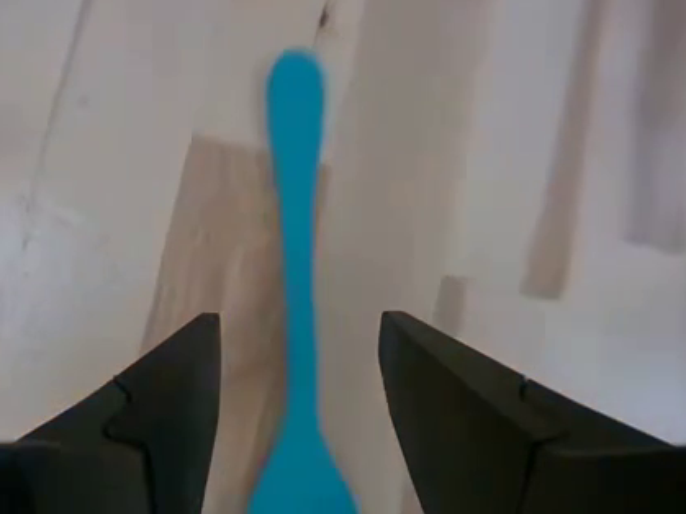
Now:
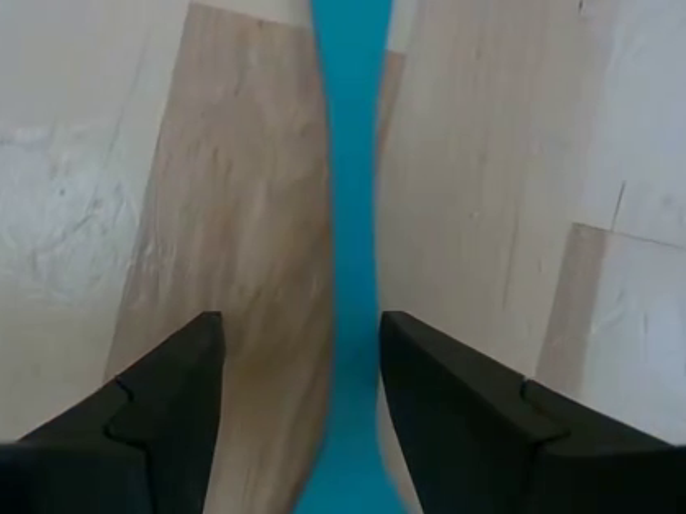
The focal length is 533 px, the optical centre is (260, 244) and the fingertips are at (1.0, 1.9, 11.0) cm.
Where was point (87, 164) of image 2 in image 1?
[122, 239]
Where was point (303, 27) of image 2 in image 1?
[264, 148]
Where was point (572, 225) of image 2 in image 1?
[443, 276]
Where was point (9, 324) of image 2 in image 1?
[66, 351]
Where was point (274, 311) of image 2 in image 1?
[247, 339]
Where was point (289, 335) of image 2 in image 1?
[257, 354]
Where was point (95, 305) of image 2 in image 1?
[125, 335]
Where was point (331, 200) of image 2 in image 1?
[283, 262]
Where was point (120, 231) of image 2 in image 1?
[143, 285]
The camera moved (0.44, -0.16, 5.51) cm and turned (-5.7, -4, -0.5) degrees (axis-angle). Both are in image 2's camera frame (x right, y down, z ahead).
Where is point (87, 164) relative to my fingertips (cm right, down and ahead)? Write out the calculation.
Match in image 1: (122, 239)
Lens distortion: small
Corrected for the turn = (122, 239) rotated by (5.7, 4, 0.5) degrees = (161, 185)
Parallax in x = 161 - 87 = 74 px
Pixels from centre = 161 - 260 = -99 px
Depth = (focal length · move right - pixels from centre · move ahead) / parallax = (533 · 0.44 - (-99) · 5.51) / 74 = (234.52 - (-545.49)) / 74 = 780.01 / 74 = 10.5 cm
Right of the camera = (x - centre x) · depth / focal length = (87 - 260) · 10.5 / 533 = -3.4 cm
Down from the camera = (y - centre y) · depth / focal length = (164 - 244) · 10.5 / 533 = -1.6 cm
From the fingertips = (right, down, depth) - fingertips = (-3.4, -1.6, 10.5) - (1.0, 1.9, 11.0) = (-4.4, -3.5, -0.5) cm
Would closing now pinch that exact spot? no
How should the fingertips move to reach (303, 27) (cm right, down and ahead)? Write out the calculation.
Match in image 1: (264, 148)
Lens distortion: small
Corrected for the turn = (264, 148) rotated by (5.7, 4, 0.5) degrees = (303, 92)
Parallax in y = 92 - 27 = 65 px
Pixels from centre = 92 - 244 = -152 px
Depth = (focal length · move down - pixels from centre · move ahead) / parallax = (533 · (-0.16) - (-152) · 5.51) / 65 = (-85.28 - (-837.52)) / 65 = 752.24 / 65 = 11.6 cm
Right of the camera = (x - centre x) · depth / focal length = (303 - 260) · 11.6 / 533 = 0.9 cm
Down from the camera = (y - centre y) · depth / focal length = (27 - 244) · 11.6 / 533 = -4.7 cm
From the fingertips = (right, down, depth) - fingertips = (0.9, -4.7, 11.6) - (1.0, 1.9, 11.0) = (-0.1, -6.6, 0.6) cm
Would closing now pinch that exact spot? no
